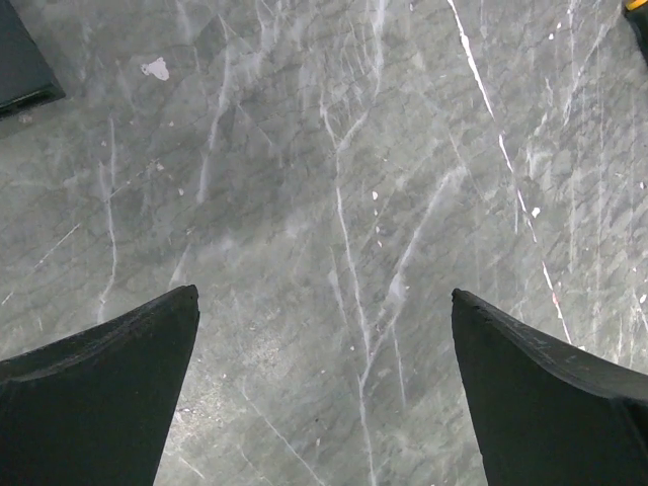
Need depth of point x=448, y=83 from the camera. 27.6 cm.
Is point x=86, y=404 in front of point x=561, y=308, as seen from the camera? Yes.
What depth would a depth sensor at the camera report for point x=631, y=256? 34.4 cm.
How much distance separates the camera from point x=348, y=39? 25.2 cm.
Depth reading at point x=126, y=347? 10.1 cm.
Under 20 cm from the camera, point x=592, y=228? No.
